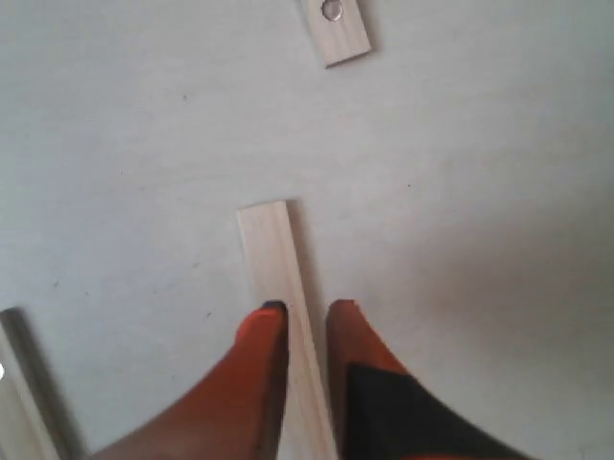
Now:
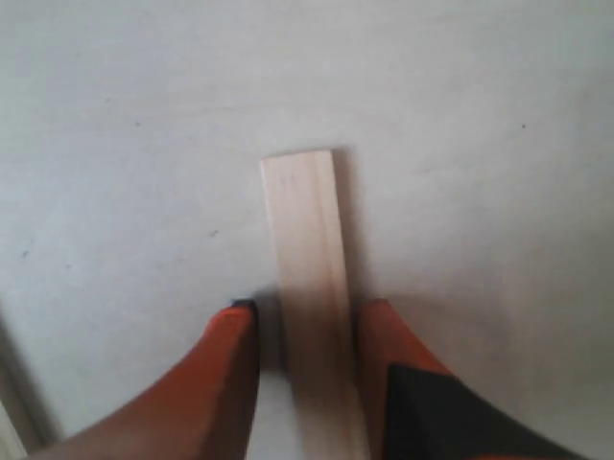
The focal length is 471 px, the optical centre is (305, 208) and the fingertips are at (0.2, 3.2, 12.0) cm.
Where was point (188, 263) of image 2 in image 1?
[177, 286]
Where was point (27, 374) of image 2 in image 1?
[51, 378]
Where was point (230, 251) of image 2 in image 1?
[210, 277]
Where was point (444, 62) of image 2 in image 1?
[354, 143]
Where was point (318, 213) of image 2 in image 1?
[279, 245]
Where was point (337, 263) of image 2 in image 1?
[292, 279]
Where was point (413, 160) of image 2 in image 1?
[339, 207]
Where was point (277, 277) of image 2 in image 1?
[254, 293]
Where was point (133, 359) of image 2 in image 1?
[135, 363]
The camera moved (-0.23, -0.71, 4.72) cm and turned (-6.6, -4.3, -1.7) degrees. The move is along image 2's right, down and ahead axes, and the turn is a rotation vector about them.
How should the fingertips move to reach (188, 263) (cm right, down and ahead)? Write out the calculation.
Match in image 1: (177, 286)
Lens distortion: small
With the camera's turn undone = (177, 286) rotated by (6.6, 4.3, 1.7) degrees = (214, 227)
Parallax in y = 227 - 263 = -36 px
Pixels from centre = 227 - 208 = 19 px
Depth = (focal length * move down - pixels from centre * move ahead) / parallax = (471 * (-0.71) - 19 * 4.72) / (-36) = (-334.41 - 89.68) / (-36) = -424.09 / (-36) = 11.8 cm
Right of the camera = (x - centre x) * depth / focal length = (188 - 305) * 11.8 / 471 = -2.9 cm
Down from the camera = (y - centre y) * depth / focal length = (263 - 208) * 11.8 / 471 = 1.4 cm
Offset = (right, down, depth) - fingertips = (-2.9, 1.4, 11.8) - (0.2, 3.2, 12.0) = (-3.1, -1.8, -0.2) cm
Between the fingers? maybe
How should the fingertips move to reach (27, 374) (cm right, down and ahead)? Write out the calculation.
Match in image 1: (51, 378)
Lens distortion: small
With the camera's turn undone = (51, 378) rotated by (6.6, 4.3, 1.7) degrees = (98, 307)
Parallax in x = 98 - 27 = 71 px
Pixels from centre = 98 - 305 = -207 px
Depth = (focal length * move right - pixels from centre * move ahead) / parallax = (471 * (-0.23) - (-207) * 4.72) / 71 = (-108.33 - (-977.04)) / 71 = 868.71 / 71 = 12.2 cm
Right of the camera = (x - centre x) * depth / focal length = (27 - 305) * 12.2 / 471 = -7.2 cm
Down from the camera = (y - centre y) * depth / focal length = (374 - 208) * 12.2 / 471 = 4.3 cm
Offset = (right, down, depth) - fingertips = (-7.2, 4.3, 12.2) - (0.2, 3.2, 12.0) = (-7.4, 1.1, 0.2) cm
Between the fingers? no
